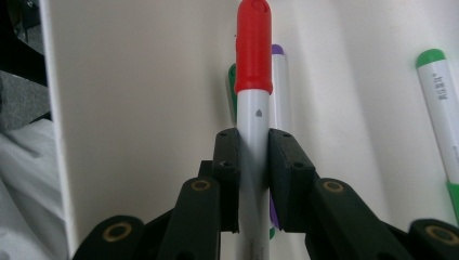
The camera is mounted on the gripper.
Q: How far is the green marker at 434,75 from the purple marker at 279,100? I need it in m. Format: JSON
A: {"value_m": 0.099}
